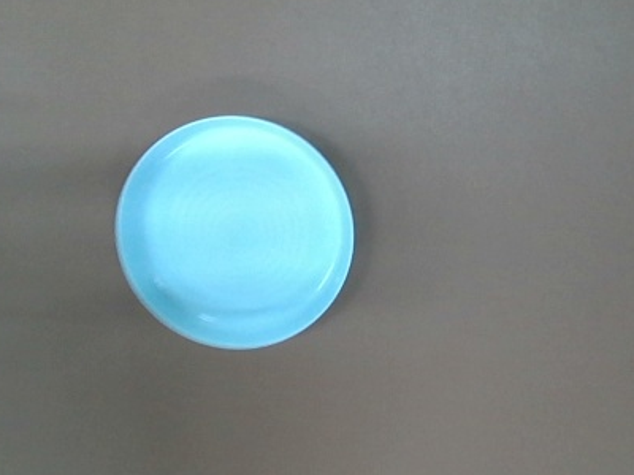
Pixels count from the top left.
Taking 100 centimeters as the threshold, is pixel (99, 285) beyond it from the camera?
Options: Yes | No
No
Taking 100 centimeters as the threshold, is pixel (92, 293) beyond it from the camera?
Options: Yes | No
No
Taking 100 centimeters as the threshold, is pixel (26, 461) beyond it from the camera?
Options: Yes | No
No
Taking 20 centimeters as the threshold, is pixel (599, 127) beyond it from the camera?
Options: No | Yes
Yes
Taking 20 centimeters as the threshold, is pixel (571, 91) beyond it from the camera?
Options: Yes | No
Yes
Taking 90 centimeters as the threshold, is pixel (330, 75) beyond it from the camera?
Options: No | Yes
No
